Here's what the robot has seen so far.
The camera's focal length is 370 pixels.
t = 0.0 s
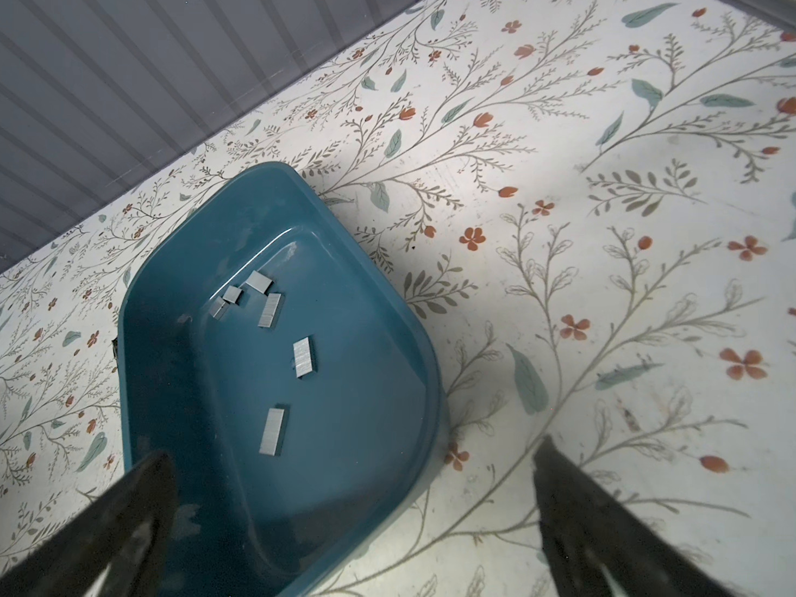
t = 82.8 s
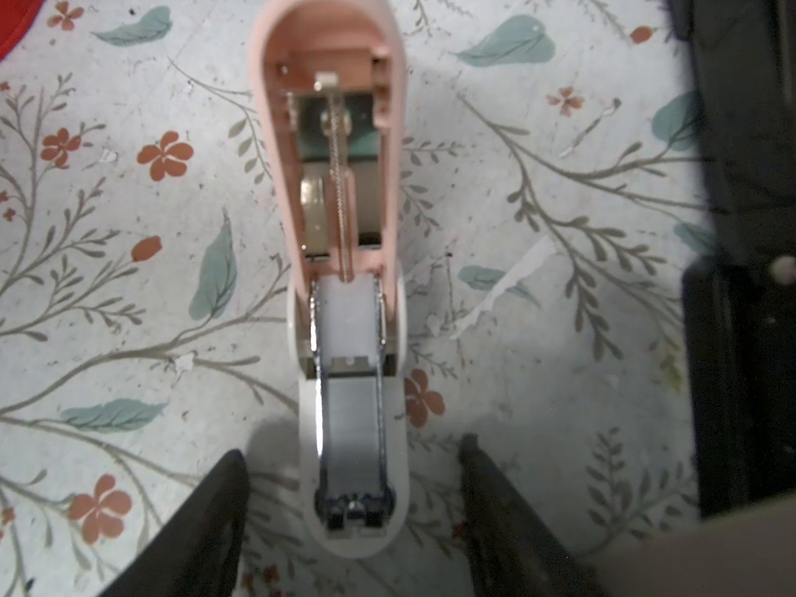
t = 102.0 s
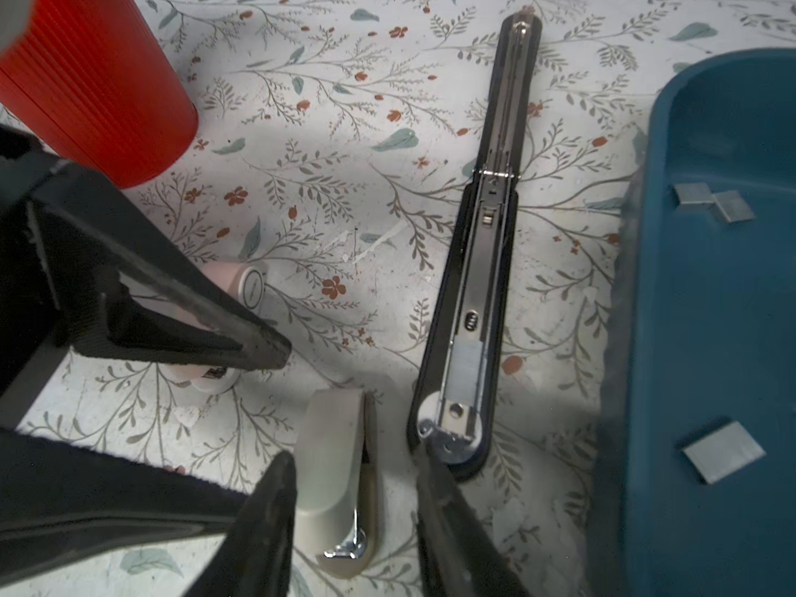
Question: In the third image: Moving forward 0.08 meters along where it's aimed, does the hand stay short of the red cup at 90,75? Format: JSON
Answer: {"estimate": true}

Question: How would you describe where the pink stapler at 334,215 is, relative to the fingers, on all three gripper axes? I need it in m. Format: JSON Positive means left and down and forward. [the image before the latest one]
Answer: {"left_m": 0.004, "down_m": -0.062, "forward_m": 0.010}

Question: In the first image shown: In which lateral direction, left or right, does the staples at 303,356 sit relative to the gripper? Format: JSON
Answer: {"estimate": "left"}

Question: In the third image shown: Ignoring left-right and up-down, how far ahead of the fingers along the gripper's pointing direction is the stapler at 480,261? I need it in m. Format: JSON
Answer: {"estimate_m": 0.097}

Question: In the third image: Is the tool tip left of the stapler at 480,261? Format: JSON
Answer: {"estimate": true}

